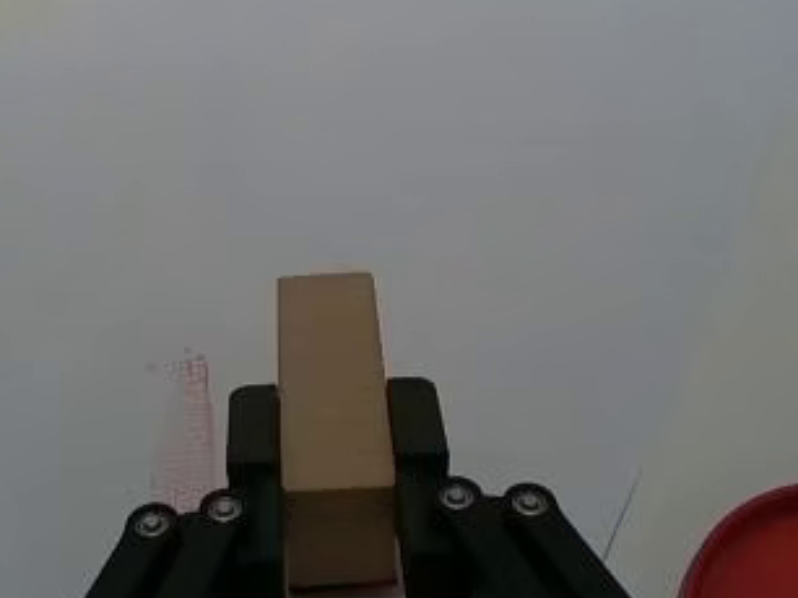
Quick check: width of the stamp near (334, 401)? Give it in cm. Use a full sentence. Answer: A grasp on the stamp near (334, 401) requires a jaw opening of about 1.8 cm.
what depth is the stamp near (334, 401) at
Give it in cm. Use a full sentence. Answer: The stamp near (334, 401) appears at a camera distance of 16.9 cm.
